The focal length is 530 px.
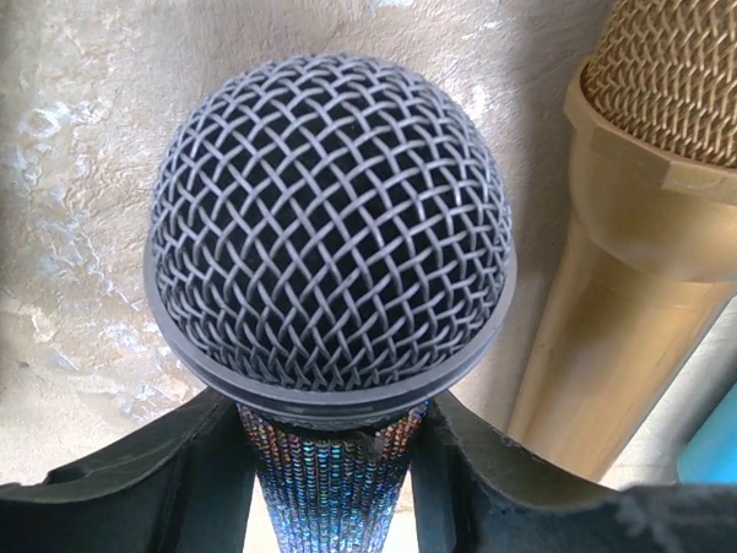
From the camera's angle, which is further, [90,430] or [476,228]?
[90,430]

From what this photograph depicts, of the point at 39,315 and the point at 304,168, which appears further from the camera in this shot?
the point at 39,315

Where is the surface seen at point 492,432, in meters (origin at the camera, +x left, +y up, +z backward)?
(-0.022, -0.028, -0.094)

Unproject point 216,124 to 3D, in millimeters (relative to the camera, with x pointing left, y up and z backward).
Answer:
(21, 21, -74)

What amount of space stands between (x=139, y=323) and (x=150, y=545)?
0.326 feet

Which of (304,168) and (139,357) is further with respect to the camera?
(139,357)

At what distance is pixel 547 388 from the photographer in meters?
0.14

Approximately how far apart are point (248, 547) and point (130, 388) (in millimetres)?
126

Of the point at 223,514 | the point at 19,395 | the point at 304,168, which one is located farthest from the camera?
the point at 19,395

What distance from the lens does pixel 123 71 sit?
4.08 inches

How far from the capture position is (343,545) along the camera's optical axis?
0.442ft

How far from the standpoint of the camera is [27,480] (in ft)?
0.68

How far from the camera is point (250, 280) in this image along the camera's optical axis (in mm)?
72

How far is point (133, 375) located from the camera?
16.7 centimetres

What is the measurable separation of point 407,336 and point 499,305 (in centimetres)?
1.9

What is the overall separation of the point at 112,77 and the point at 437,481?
97mm

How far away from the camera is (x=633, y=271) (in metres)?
0.10

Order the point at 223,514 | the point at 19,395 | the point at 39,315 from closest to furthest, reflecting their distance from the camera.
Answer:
the point at 223,514, the point at 39,315, the point at 19,395

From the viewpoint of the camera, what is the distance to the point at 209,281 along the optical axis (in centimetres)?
7.4

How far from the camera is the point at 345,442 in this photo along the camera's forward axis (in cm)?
9.5

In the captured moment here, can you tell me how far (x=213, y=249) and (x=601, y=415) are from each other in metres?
0.11

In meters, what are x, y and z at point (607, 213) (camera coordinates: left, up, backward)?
(-0.042, 0.011, -0.092)

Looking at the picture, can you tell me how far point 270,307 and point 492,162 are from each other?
0.04 m
